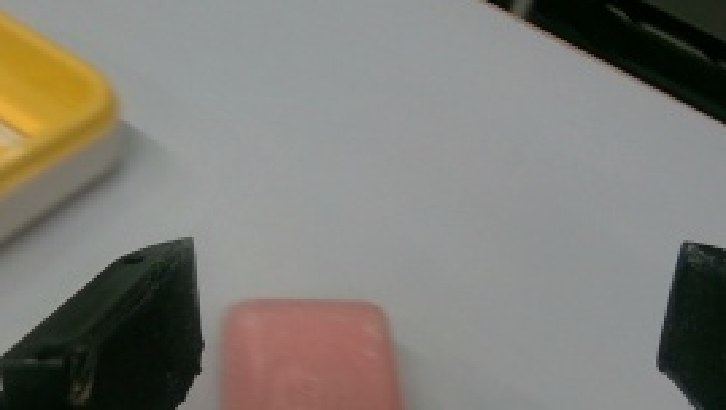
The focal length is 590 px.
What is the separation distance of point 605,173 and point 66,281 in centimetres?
26.5

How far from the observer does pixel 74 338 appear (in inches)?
2.51

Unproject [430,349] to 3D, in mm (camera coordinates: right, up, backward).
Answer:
(25, -54, -215)

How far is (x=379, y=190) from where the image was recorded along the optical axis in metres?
0.27

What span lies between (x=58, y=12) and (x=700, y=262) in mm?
314

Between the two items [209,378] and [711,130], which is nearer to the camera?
[209,378]

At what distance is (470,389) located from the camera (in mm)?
207

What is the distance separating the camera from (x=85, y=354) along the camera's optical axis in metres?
0.06

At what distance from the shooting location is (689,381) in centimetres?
8.4

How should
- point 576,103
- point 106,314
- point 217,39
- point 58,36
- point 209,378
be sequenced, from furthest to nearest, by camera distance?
point 576,103, point 217,39, point 58,36, point 209,378, point 106,314

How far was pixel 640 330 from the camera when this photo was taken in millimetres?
246

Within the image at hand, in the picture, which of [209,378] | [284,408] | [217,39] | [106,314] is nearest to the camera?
[106,314]

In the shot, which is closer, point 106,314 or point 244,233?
point 106,314

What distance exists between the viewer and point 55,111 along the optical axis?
231mm

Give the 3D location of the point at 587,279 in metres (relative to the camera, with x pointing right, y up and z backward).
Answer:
(0.101, -0.034, -0.260)

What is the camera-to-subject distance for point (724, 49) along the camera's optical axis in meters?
1.91

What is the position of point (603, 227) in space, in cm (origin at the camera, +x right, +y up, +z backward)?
(11.9, -1.2, -28.7)

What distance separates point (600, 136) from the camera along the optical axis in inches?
13.52

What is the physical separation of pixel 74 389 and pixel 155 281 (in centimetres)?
2.2

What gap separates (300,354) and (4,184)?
106 mm

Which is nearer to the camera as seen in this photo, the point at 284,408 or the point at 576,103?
the point at 284,408

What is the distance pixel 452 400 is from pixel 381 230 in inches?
3.12

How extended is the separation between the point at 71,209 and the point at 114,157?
0.082ft
